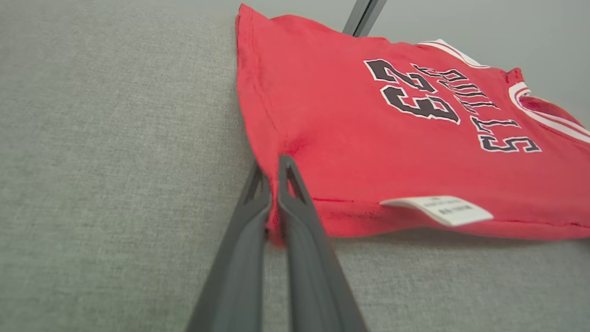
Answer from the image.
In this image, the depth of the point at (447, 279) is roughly 15.9 centimetres.
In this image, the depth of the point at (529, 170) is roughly 22.8 centimetres.
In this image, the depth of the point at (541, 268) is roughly 18.3 centimetres.
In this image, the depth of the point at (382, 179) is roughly 17.3 centimetres.
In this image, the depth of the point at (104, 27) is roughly 21.2 centimetres.
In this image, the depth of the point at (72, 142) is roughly 14.0 centimetres.
